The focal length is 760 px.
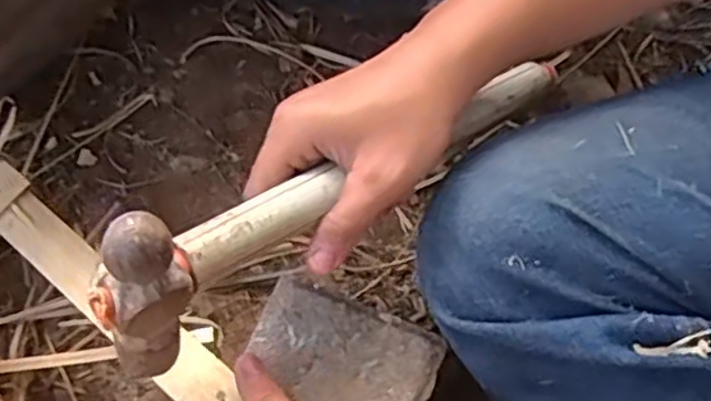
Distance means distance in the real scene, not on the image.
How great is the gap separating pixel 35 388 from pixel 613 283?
1.136ft

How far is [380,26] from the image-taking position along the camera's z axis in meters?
0.586

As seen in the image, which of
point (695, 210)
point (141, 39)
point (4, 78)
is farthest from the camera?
point (141, 39)

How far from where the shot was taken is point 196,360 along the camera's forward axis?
0.392 m

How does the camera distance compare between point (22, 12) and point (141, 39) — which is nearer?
point (22, 12)

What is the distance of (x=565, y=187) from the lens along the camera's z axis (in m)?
0.363

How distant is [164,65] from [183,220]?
134 millimetres

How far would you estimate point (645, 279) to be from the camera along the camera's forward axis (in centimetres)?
35.3

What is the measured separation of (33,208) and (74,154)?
97 mm

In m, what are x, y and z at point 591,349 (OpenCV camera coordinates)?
(0.101, 0.065, 0.345)

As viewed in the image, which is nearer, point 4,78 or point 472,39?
point 472,39

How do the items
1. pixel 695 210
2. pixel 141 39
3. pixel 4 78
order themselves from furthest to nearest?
1. pixel 141 39
2. pixel 4 78
3. pixel 695 210

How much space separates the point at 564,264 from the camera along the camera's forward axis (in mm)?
358

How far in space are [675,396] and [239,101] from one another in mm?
343

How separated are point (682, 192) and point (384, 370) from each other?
0.164 m

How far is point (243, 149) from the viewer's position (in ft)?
1.741

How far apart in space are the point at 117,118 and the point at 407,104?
0.270 m

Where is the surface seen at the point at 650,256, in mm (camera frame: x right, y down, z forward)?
(128, 25, 353)

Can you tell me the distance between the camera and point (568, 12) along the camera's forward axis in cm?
38.0

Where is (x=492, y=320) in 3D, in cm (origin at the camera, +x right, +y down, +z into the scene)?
(6.3, 5.7, 36.8)

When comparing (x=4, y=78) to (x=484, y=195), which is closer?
(x=484, y=195)

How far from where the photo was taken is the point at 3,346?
0.471 metres

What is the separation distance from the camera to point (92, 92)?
0.565 metres
